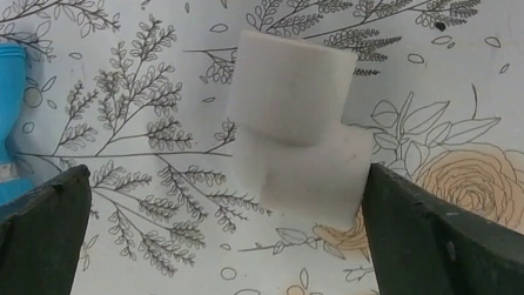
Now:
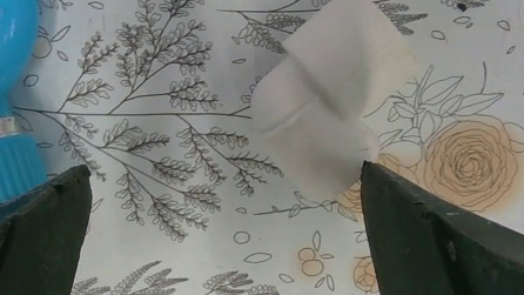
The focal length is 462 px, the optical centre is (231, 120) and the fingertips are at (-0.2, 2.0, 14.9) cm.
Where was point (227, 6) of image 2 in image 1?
[192, 46]
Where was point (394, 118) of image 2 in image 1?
[374, 150]
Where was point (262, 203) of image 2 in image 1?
[245, 240]
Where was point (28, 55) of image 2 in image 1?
[18, 107]
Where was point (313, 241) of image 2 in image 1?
[300, 279]
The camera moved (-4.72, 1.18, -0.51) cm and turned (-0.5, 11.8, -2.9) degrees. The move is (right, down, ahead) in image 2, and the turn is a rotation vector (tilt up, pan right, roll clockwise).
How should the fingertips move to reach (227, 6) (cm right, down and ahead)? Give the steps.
In image 1: (192, 46)
Lens distortion: small
Without the rotation = (192, 46) rotated by (0.5, -11.8, 2.9) degrees = (97, 34)
Shift in x = 97 - 227 = -130 px
Pixels from centre = 97 - 231 = -134 px
Depth = (focal length × move right - pixels from centre × move ahead) / shift = (462 × (-4.72) - (-134) × (-0.51)) / (-130) = (-2180.64 - 68.34) / (-130) = -2248.98 / (-130) = 17.3 cm
Right of the camera = (x - centre x) × depth / focal length = (227 - 231) × 17.3 / 462 = -0.1 cm
Down from the camera = (y - centre y) × depth / focal length = (6 - 120) × 17.3 / 462 = -4.3 cm
Offset = (right, down, depth) - fingertips = (-0.1, -4.3, 17.3) - (-0.2, 2.0, 14.9) = (0.1, -6.3, 2.4) cm
Would closing now pinch that exact spot? no
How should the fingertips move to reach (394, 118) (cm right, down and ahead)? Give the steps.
In image 1: (374, 150)
Lens distortion: small
Without the rotation = (374, 150) rotated by (0.5, -11.8, 2.9) degrees = (273, 149)
Shift in x = 273 - 394 = -121 px
Pixels from centre = 273 - 231 = 42 px
Depth = (focal length × move right - pixels from centre × move ahead) / shift = (462 × (-4.72) - 42 × (-0.51)) / (-121) = (-2180.64 - (-21.42)) / (-121) = -2159.22 / (-121) = 17.8 cm
Right of the camera = (x - centre x) × depth / focal length = (394 - 231) × 17.8 / 462 = 6.3 cm
Down from the camera = (y - centre y) × depth / focal length = (118 - 120) × 17.8 / 462 = -0.1 cm
Offset = (right, down, depth) - fingertips = (6.3, -0.1, 17.8) - (-0.2, 2.0, 14.9) = (6.5, -2.1, 2.9) cm
Would closing now pinch that exact spot? no
